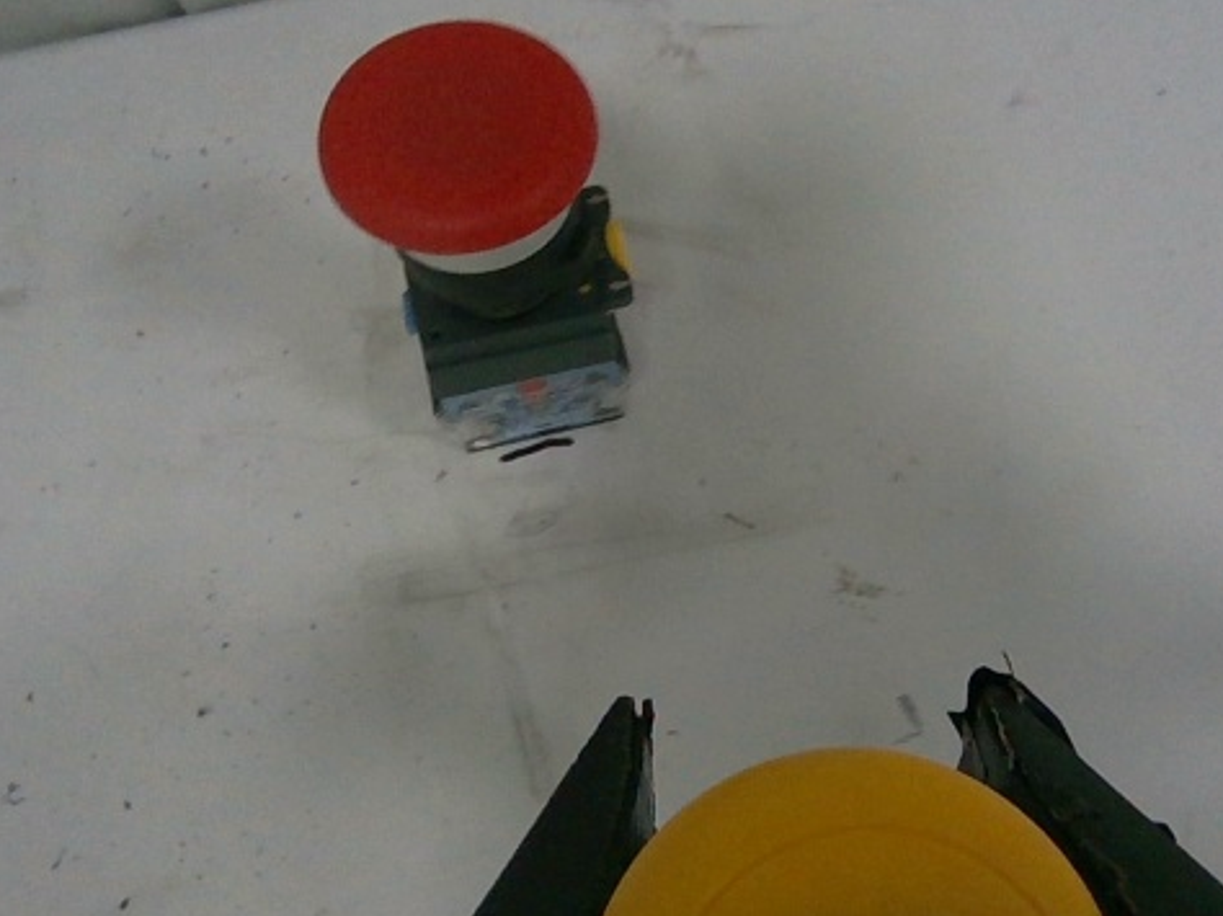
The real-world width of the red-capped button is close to 0.037 m.
